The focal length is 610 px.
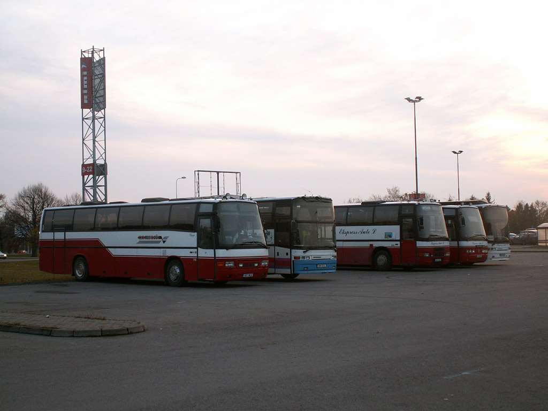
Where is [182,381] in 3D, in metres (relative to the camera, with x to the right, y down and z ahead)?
(-1.03, 1.98, 6.89)

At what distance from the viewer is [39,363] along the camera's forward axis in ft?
26.7

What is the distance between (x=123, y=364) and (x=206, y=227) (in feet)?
41.7

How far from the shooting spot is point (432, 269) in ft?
98.7

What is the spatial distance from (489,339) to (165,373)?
16.7ft

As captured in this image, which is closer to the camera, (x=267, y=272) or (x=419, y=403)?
(x=419, y=403)

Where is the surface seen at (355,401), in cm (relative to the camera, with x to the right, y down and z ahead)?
(80, 191, 598)

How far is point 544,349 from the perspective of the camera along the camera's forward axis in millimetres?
8648

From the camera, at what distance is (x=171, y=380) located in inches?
274

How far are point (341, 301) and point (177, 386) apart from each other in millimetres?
9320

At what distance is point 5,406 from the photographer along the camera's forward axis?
595cm

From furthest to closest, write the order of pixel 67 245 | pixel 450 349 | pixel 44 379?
pixel 67 245, pixel 450 349, pixel 44 379

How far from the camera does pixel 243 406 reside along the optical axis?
5.82 m

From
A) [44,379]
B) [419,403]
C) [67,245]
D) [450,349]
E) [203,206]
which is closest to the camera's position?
[419,403]

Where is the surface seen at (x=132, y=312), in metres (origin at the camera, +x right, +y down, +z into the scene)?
(-3.19, 2.41, 13.80)

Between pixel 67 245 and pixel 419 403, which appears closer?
pixel 419 403

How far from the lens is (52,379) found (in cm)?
714

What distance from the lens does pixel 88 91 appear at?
172 ft

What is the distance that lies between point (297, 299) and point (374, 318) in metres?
4.30

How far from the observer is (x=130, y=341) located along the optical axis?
9.80 metres

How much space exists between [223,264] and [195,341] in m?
10.6

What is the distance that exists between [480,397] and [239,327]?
5680mm

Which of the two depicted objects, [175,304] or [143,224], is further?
[143,224]
